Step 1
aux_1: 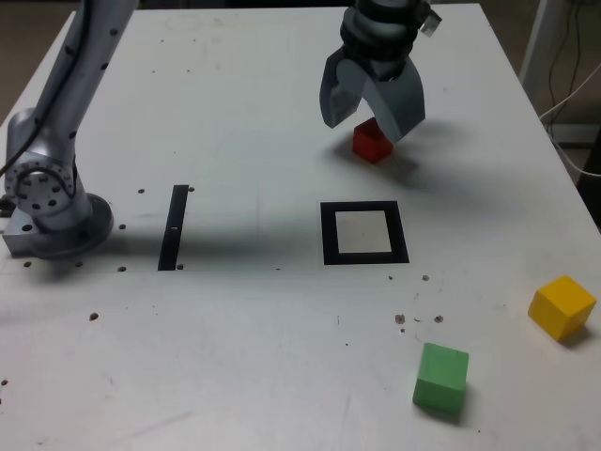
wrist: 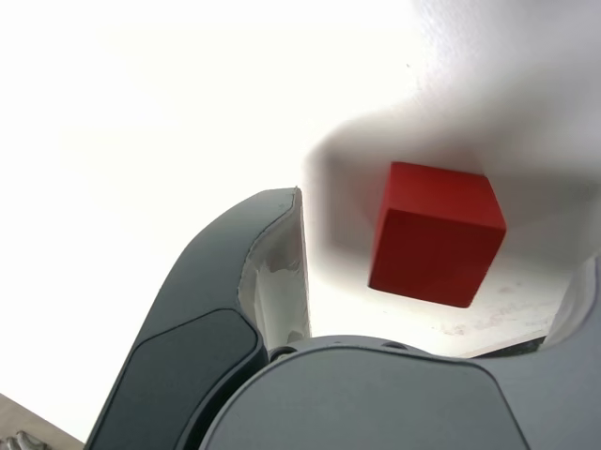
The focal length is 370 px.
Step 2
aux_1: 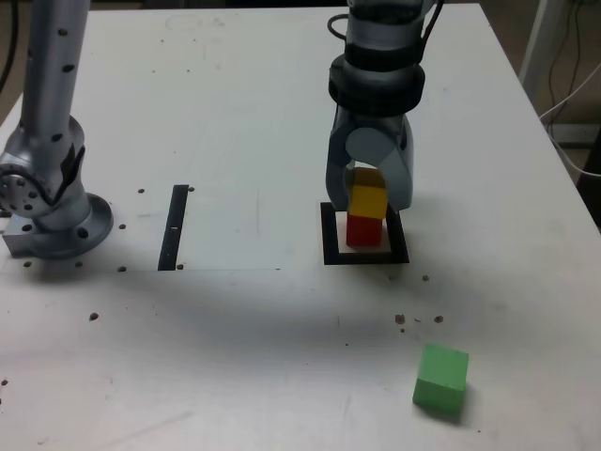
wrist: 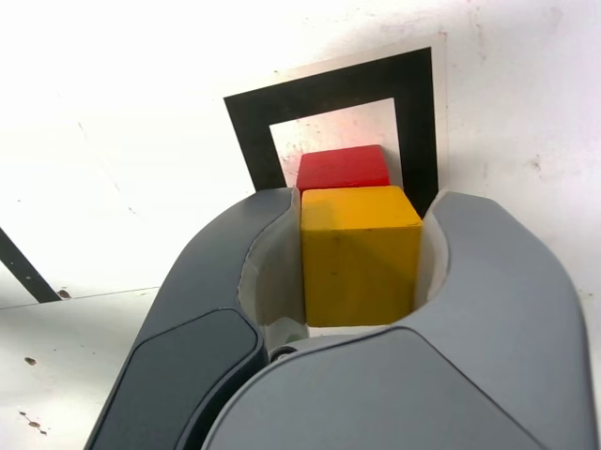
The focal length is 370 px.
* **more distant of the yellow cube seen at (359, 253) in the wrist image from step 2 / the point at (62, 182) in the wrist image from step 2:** point at (62, 182) in the wrist image from step 2
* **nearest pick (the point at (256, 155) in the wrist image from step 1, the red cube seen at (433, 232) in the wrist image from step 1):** red cube seen at (433, 232) in the wrist image from step 1
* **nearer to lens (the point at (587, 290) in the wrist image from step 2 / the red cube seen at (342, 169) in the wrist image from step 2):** red cube seen at (342, 169) in the wrist image from step 2
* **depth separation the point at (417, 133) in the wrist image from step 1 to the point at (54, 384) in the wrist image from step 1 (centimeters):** 24.1
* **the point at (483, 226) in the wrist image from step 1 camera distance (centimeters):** 12.2
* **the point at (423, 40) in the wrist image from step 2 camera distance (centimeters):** 15.8
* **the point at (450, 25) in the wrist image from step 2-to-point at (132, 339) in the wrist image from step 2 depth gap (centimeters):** 13.3
